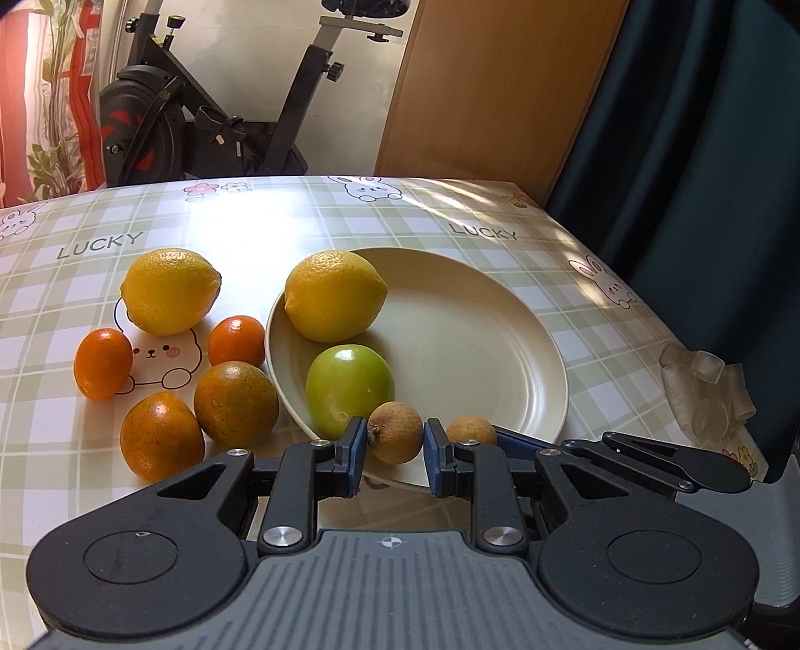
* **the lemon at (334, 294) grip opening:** 5.8 centimeters.
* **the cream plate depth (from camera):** 26.1 centimeters.
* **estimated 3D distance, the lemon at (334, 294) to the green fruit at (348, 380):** 5.5 centimeters.
